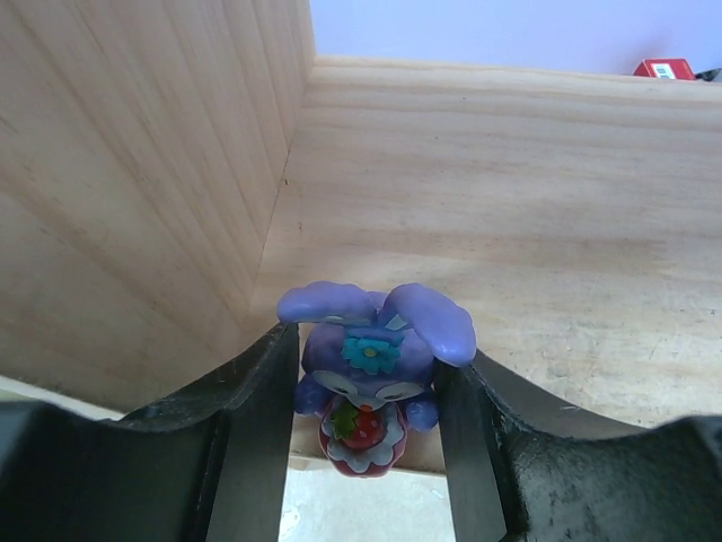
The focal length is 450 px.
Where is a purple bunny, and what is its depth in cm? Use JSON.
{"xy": [375, 343], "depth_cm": 11.9}
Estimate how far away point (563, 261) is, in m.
0.179
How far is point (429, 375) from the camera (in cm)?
12.7
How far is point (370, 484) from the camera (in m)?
0.337
